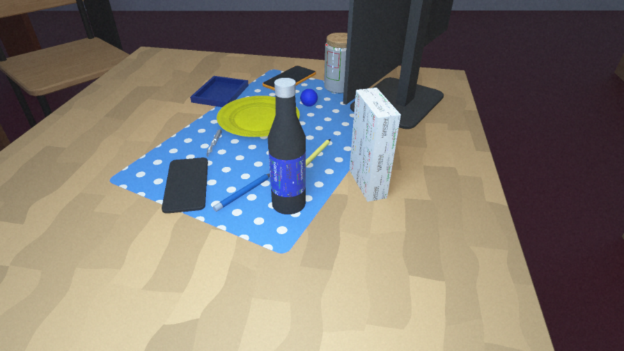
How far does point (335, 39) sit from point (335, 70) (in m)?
0.07

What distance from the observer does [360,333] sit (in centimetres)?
53.0

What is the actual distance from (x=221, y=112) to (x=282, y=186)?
1.206 ft

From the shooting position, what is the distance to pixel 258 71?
1170 mm

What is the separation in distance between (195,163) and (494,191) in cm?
57.1

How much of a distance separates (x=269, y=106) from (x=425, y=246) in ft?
1.72

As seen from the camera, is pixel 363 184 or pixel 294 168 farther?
pixel 363 184

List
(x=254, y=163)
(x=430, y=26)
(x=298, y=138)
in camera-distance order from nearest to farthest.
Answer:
1. (x=298, y=138)
2. (x=254, y=163)
3. (x=430, y=26)

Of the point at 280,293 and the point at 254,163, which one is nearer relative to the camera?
the point at 280,293

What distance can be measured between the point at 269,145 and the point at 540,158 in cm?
182.9

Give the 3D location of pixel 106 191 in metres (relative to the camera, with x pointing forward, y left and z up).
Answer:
(0.748, 0.375, -0.029)

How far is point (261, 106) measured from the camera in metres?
1.00

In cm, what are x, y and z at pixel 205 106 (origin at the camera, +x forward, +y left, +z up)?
(100.2, 26.1, 16.8)

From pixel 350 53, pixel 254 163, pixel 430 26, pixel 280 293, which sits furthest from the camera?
pixel 430 26

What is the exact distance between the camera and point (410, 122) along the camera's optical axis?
3.060 feet

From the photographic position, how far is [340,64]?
3.315 feet

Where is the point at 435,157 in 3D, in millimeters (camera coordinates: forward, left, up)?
(844, -254, 37)

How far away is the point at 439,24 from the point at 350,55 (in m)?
0.47

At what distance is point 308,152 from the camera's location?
0.85 metres

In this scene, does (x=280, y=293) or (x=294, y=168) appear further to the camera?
(x=294, y=168)

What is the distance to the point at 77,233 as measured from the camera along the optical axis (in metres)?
0.66

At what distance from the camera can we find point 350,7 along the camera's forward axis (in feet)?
2.22

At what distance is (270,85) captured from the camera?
1081mm
